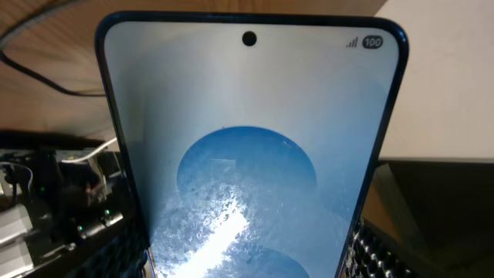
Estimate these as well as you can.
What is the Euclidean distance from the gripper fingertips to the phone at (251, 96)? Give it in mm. 53
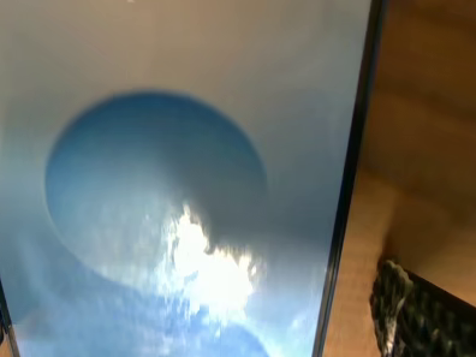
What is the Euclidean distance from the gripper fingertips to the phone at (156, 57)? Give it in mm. 57
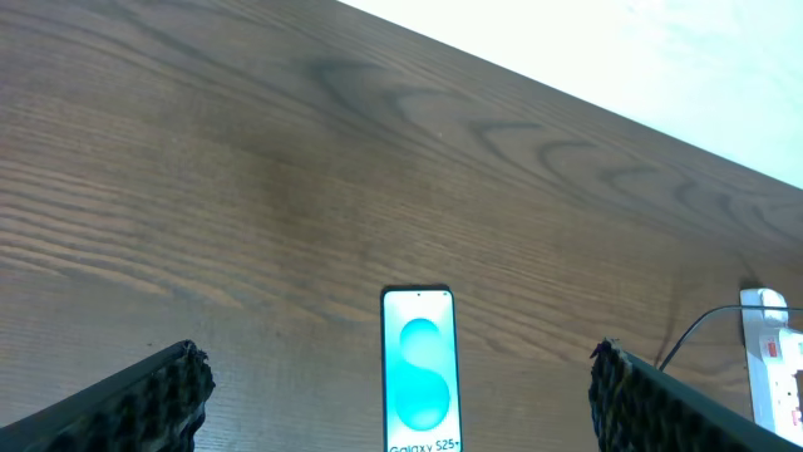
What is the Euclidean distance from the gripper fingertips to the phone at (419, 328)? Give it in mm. 305
